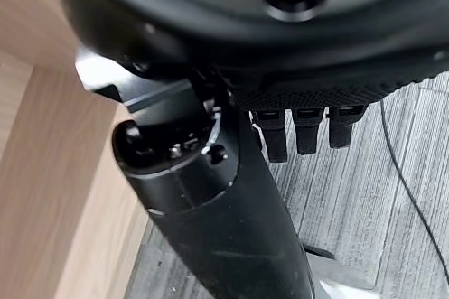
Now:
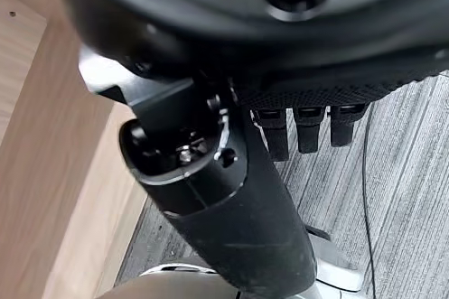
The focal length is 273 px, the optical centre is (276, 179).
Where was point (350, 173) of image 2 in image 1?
[348, 190]
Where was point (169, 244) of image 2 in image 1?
[169, 280]
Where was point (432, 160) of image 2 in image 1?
[425, 170]
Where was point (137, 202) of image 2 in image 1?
[135, 239]
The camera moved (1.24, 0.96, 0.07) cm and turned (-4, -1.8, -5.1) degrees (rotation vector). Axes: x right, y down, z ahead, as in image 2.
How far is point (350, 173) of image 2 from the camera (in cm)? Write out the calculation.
Same point in image 1: (348, 190)
Lens distortion: small
With the camera's turn undone = (348, 190) rotated by (4, 1.8, 5.1) degrees = (357, 178)
Shift in x = 357 - 350 = 7 px, too small to triangulate
Depth ≈ 58.6 cm
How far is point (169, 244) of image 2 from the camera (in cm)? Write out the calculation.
Same point in image 1: (169, 280)
Lens distortion: small
With the camera's turn undone = (169, 280) rotated by (4, 1.8, 5.1) degrees = (174, 249)
Shift in x = 174 - 169 = 5 px, too small to triangulate
Depth ≈ 64.0 cm
